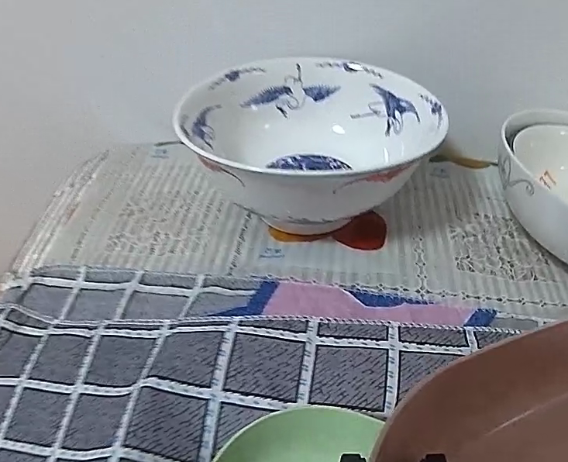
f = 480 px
(1) Who's closer to the camera, pixel (428, 427) or pixel (326, 267)?
Solution: Of pixel (428, 427) and pixel (326, 267), the one in front from the camera's view is pixel (428, 427).
(2) What's the depth of pixel (153, 118) in this frame? [millimetres] A rough figure will do.
Solution: From the viewpoint of this photo, pixel (153, 118) is 437 millimeters away.
(3) Compute the norm of the vector from pixel (326, 267) to pixel (15, 454). [millimetres] A rough figure will do.
Solution: distance from pixel (326, 267) to pixel (15, 454) is roughly 219 millimeters
(4) Please tell me the depth of pixel (36, 269) as seen from the camera. [millimetres] A rough figure will do.
Solution: The image puts pixel (36, 269) at a depth of 306 millimeters.
(5) nearer the camera? pixel (407, 243) or pixel (372, 360)
Solution: Depth-wise, of pixel (407, 243) and pixel (372, 360), the nearer is pixel (372, 360).
